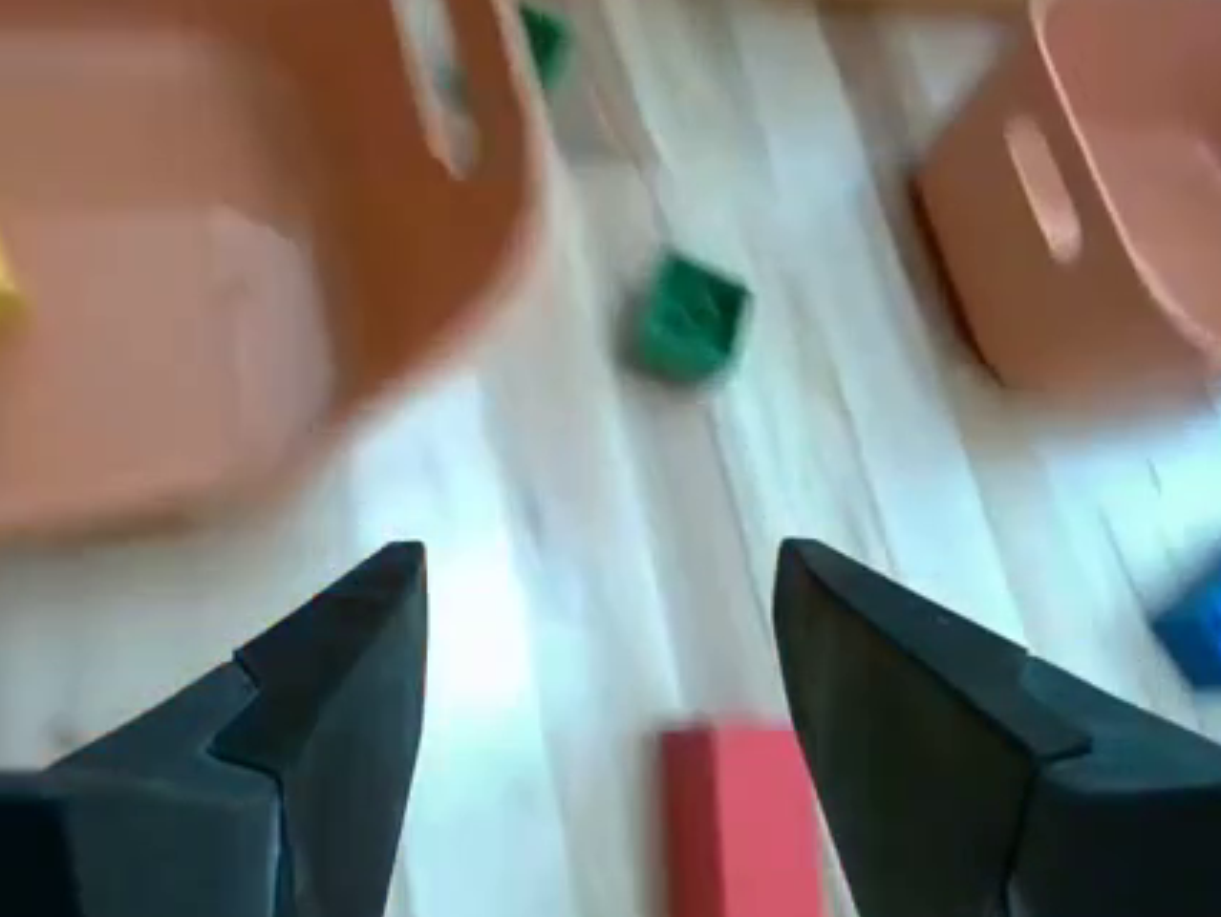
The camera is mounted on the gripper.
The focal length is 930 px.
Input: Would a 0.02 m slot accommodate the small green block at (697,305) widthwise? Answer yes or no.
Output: no
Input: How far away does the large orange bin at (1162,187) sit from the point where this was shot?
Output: 0.410 m
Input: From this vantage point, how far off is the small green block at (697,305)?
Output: 0.301 m
